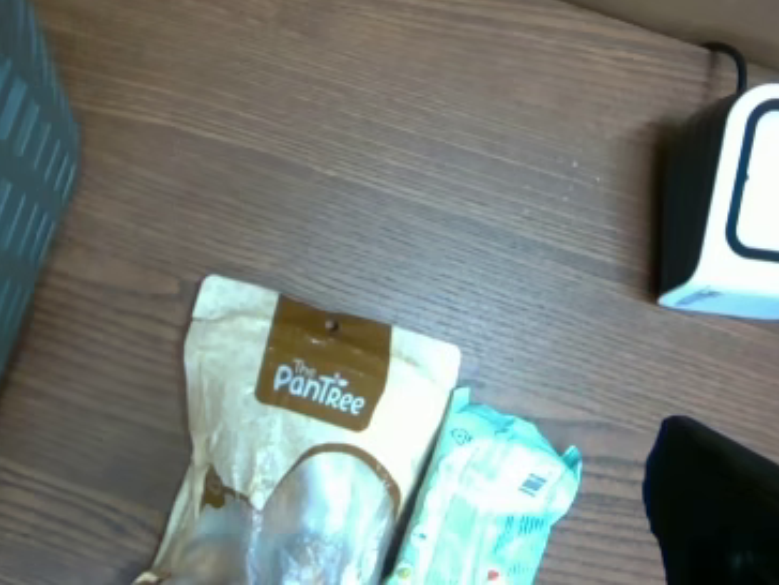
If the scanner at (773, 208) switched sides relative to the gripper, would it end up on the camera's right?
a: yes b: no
b
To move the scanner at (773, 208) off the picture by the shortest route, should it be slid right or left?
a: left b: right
b
